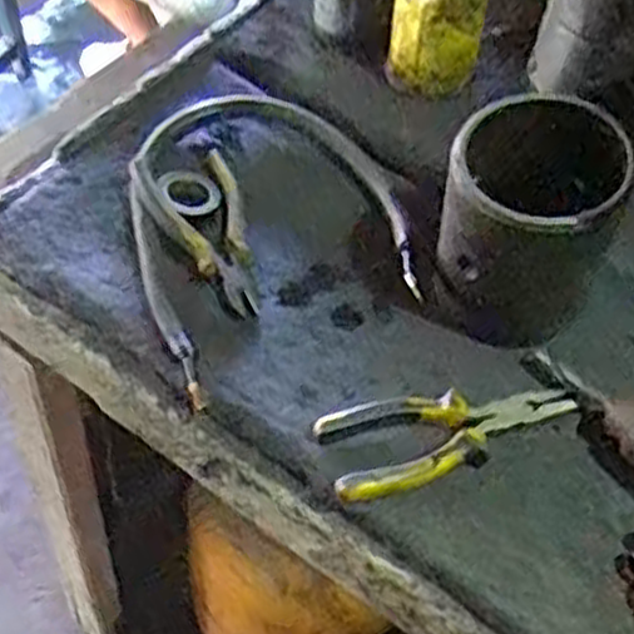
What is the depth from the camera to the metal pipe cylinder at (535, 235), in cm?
63.3
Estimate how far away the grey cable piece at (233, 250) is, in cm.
71.4
